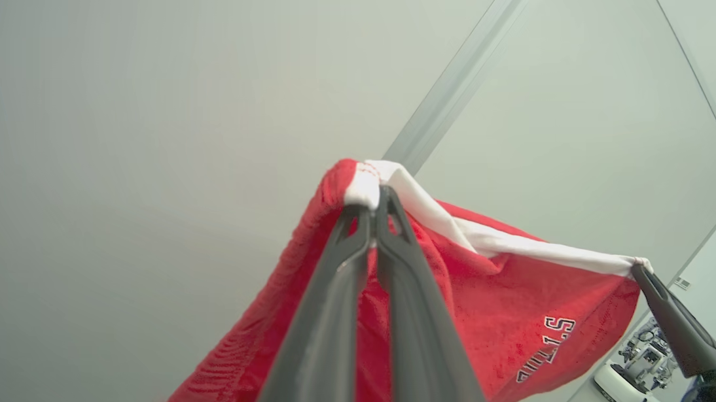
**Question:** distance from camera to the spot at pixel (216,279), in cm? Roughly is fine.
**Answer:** 48 cm

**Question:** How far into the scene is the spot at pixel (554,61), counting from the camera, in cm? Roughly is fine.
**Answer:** 57 cm

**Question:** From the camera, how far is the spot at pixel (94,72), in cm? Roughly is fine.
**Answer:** 32 cm

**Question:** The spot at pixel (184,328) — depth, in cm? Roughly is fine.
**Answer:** 50 cm

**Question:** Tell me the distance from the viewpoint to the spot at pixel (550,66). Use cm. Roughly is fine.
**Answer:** 57 cm

